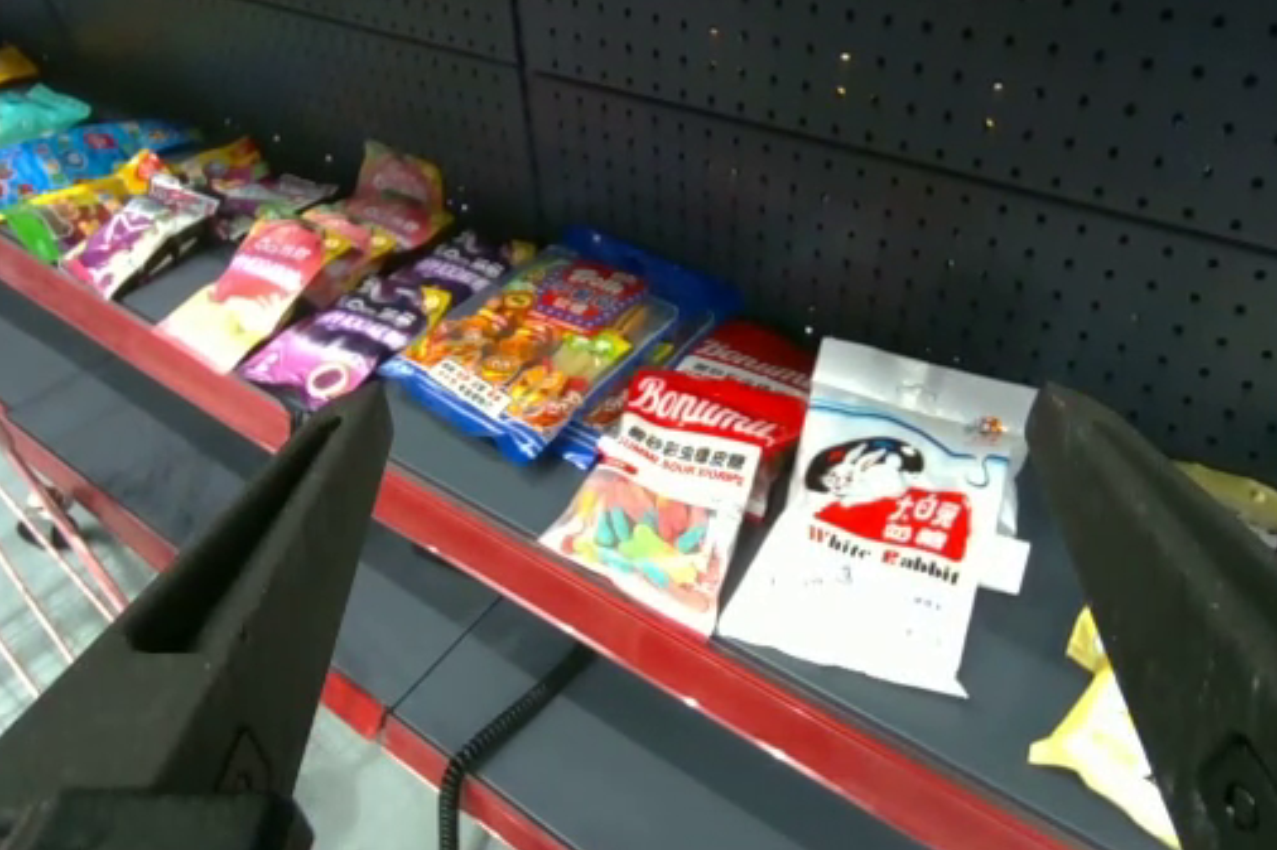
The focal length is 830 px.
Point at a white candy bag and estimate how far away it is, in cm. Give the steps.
Location: (854, 596)
Endpoints: (790, 488), (999, 546)
Size in the image = sqrt((999 - 790)^2 + (546 - 488)^2) = 217 px
Physical size ≈ 12.7 cm
Distance = focal length * physical size / size in the image = 830 * 12.7 / 217 = 48.6 cm
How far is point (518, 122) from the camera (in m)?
0.74
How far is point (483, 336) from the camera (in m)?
0.65
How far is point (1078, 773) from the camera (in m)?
0.43
